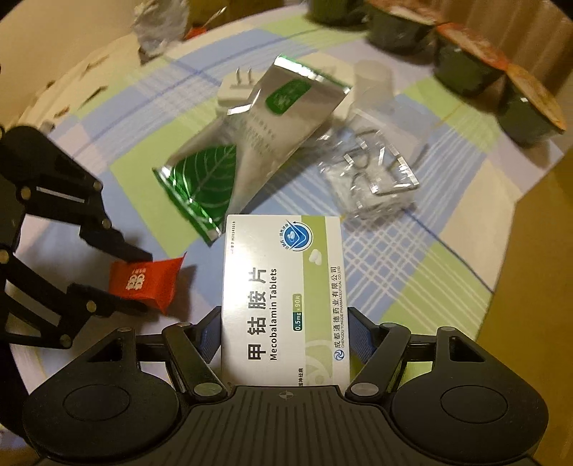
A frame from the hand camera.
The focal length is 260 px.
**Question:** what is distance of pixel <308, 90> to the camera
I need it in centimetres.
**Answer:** 19.7 cm.

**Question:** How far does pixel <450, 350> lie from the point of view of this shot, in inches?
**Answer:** 2.8 in.

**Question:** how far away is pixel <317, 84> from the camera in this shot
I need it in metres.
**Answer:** 0.200 m.

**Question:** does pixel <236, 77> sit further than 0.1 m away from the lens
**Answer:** Yes.

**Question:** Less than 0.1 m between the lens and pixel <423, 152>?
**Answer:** No.

